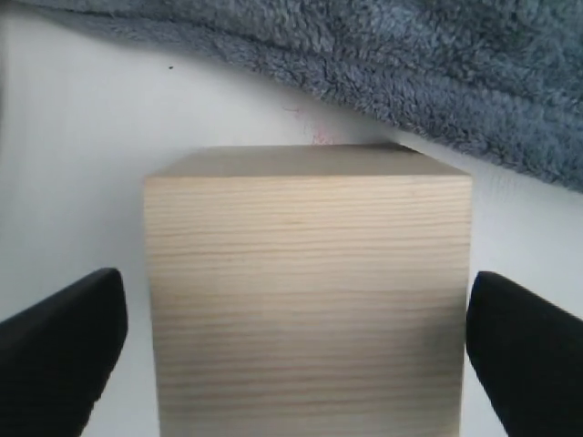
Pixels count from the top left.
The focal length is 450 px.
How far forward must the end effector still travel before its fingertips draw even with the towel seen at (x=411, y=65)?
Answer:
3.9cm
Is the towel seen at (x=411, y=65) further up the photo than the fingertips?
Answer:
yes
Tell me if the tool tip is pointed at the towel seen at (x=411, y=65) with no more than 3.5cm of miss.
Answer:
no
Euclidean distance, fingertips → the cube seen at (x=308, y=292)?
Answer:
1.6cm
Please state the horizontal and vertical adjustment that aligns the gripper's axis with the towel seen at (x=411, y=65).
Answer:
right 3.5cm, then up 6.5cm
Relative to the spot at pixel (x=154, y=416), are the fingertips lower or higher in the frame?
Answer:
higher
